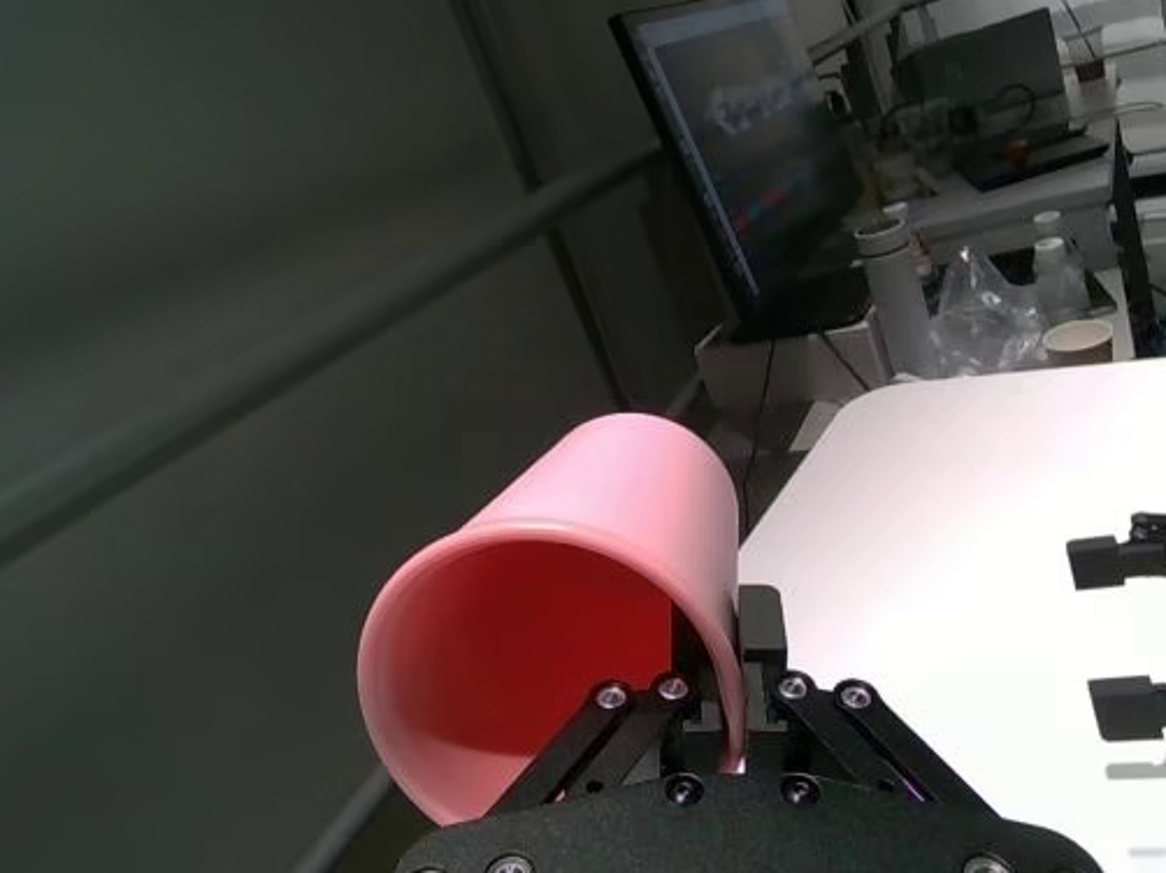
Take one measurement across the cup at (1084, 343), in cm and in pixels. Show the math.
Physical size ≈ 7.0 cm
Edge pixels: (1044, 343), (1111, 343)
Size in pixels = 1111 − 1044 = 67 px
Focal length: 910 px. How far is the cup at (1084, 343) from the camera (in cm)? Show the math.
Depth = focal length × physical size ÷ size in pixels = 910 × 7.0 ÷ 67 = 95.1 cm
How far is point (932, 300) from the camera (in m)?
1.216
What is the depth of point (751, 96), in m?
1.242
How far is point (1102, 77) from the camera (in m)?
2.156
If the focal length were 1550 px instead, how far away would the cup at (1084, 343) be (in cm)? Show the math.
Depth = focal length × physical size ÷ size in pixels = 1550 × 7.0 ÷ 67 = 161.9 cm
